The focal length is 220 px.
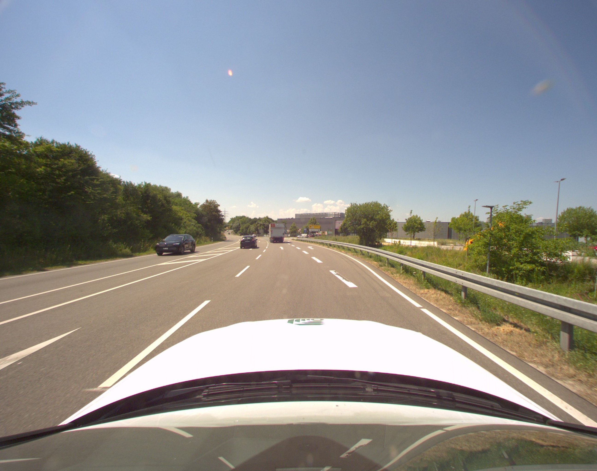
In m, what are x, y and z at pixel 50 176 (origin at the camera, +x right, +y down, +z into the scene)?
(-16.15, -3.67, 14.29)

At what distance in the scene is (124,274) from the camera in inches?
353

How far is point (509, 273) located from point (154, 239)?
32818 millimetres

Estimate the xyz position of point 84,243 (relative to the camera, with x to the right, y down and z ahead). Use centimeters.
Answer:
(-1562, 67, 1602)

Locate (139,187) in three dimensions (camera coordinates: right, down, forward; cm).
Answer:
(-1979, -562, 2716)

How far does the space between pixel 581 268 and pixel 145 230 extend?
36.5 metres

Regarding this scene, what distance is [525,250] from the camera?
13155 mm

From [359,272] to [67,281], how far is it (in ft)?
34.5

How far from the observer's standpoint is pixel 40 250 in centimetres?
1325

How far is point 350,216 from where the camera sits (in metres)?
36.1

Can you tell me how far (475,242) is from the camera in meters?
16.0

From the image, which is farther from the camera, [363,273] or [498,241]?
[498,241]

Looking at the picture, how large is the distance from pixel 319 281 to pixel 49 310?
6418mm

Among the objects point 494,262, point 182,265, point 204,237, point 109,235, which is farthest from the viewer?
point 204,237

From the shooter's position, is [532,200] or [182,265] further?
[532,200]

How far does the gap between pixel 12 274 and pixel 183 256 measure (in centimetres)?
839

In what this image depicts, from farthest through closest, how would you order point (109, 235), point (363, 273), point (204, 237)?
point (204, 237) → point (109, 235) → point (363, 273)

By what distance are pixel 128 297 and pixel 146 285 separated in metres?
1.46

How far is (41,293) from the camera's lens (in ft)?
19.6

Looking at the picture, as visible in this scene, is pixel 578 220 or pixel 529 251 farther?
pixel 578 220

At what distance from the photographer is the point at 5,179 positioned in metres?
11.5

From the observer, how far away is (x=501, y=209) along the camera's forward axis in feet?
47.6

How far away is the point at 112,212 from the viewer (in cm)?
1821
